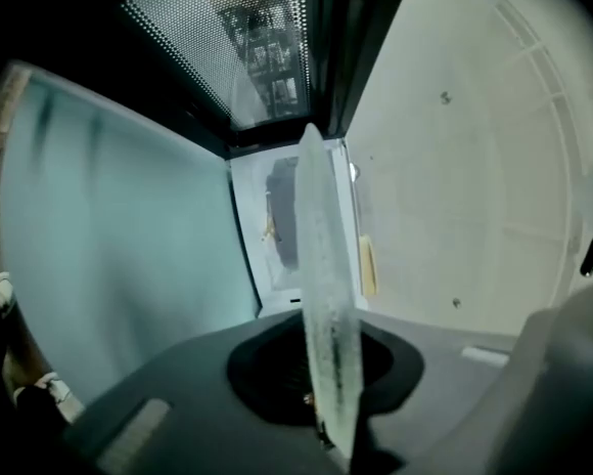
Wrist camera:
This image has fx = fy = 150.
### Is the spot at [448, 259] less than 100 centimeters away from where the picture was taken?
No

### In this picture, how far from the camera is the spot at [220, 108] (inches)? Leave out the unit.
6.6

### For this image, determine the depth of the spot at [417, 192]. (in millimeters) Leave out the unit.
2661

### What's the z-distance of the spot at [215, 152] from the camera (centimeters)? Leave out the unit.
26.0

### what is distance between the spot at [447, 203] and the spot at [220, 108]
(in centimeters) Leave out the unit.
337.4

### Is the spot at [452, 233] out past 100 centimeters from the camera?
Yes

